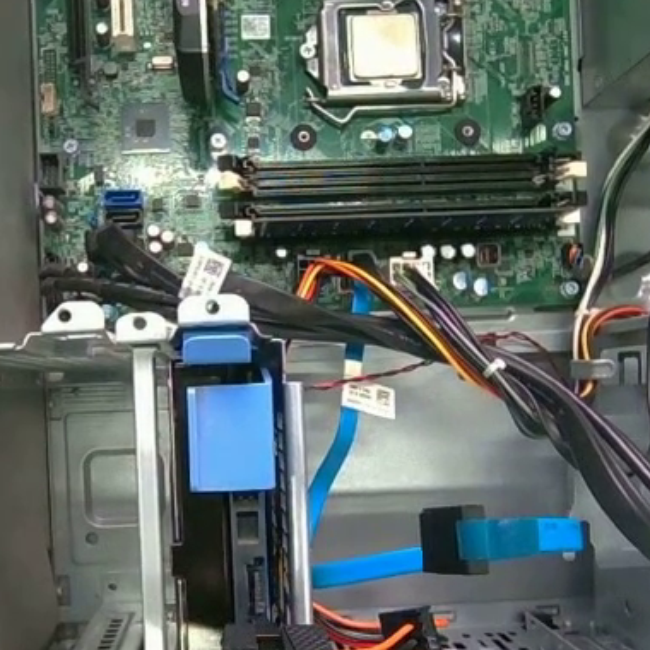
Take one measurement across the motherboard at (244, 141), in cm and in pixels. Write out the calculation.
Real size: about 24.5 cm
Edge pixels: (40, 141), (577, 141)
Size in the image = 577 - 40 = 537 px
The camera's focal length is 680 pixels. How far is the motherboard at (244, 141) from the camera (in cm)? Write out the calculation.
Depth = focal length * real size / size in the image = 680 * 24.5 / 537 = 31.0 cm
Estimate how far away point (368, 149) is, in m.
0.31
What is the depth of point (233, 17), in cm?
30.8
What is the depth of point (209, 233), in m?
0.31
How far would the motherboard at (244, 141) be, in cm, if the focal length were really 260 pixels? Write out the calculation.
Depth = focal length * real size / size in the image = 260 * 24.5 / 537 = 11.9 cm
